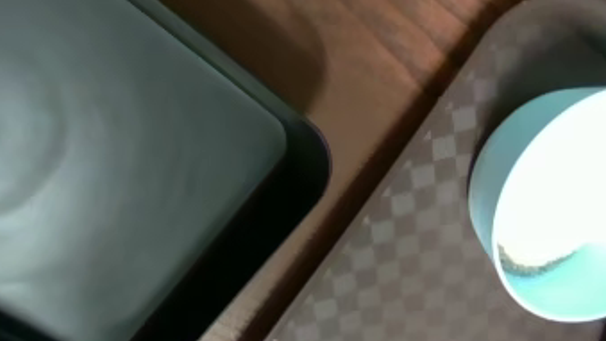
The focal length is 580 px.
Is pixel x=320, y=170 nearer to the point the photo was taken from than pixel x=603, y=311?
Yep.
How far is pixel x=4, y=104 from where the picture was taken? Give it in millimetres. Use a full sentence.
By my estimate, pixel x=4, y=104 is 242 millimetres from the camera.
Which is the far one, pixel x=542, y=329 or pixel x=476, y=36? Use a full sentence.
Of the pair pixel x=542, y=329 and pixel x=476, y=36, the one farther out is pixel x=542, y=329.
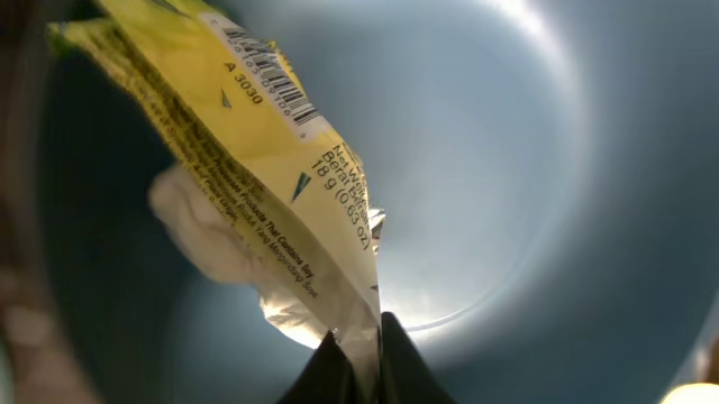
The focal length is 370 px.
How far is pixel x=291, y=152 from where the picture was taken? Give it in millimetres. Use a full sentence.
By my estimate, pixel x=291, y=152 is 76 millimetres from the camera.
